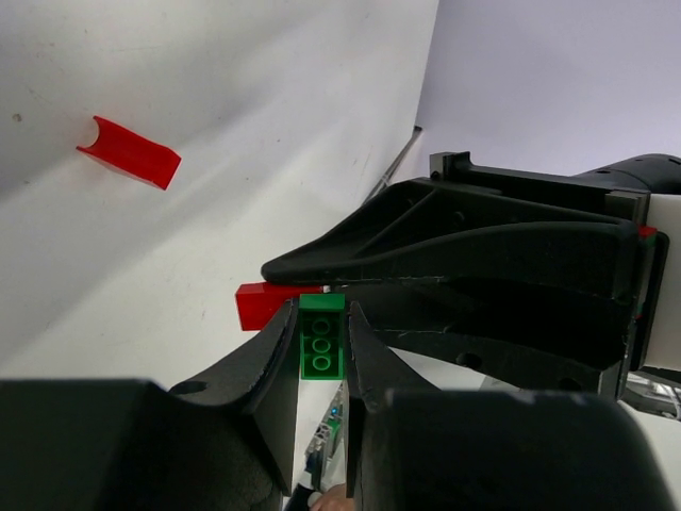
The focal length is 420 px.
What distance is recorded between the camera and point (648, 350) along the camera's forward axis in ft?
0.44

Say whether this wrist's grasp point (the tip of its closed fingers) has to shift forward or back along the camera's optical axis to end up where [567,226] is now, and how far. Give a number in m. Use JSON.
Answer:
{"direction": "back", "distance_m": 0.031}

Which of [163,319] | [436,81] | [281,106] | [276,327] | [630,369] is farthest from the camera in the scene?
[436,81]

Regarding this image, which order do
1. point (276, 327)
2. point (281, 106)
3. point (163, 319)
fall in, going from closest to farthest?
point (276, 327)
point (163, 319)
point (281, 106)

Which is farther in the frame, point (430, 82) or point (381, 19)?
point (430, 82)

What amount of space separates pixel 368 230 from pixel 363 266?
2.9 cm

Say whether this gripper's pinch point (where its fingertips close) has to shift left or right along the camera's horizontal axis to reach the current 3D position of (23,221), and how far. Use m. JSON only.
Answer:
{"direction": "left", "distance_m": 0.110}

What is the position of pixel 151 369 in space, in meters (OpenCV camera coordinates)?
(-0.117, 0.070, 0.259)

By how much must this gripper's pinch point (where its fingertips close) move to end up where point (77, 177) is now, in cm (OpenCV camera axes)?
(-9.9, -5.0, 1.6)

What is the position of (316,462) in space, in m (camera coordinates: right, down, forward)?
(-0.052, 0.471, 0.956)

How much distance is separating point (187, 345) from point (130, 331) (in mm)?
65

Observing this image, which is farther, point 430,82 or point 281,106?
point 430,82

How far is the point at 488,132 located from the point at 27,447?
779mm

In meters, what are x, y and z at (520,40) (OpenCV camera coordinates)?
(0.270, -0.323, 0.613)

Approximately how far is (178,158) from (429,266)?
0.364 ft

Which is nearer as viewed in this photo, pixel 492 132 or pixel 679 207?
pixel 679 207

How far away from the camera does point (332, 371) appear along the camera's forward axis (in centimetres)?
15.4

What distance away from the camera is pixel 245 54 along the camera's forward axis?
0.775 feet

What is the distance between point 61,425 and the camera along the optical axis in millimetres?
32

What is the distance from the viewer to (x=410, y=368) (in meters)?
0.09

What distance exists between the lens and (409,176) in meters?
0.78

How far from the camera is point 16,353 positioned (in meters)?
0.17

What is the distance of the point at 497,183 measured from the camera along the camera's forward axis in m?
0.16

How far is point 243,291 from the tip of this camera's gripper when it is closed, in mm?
33

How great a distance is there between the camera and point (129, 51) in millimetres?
167

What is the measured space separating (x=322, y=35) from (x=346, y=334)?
274mm

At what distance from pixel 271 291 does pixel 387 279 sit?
4.4 centimetres
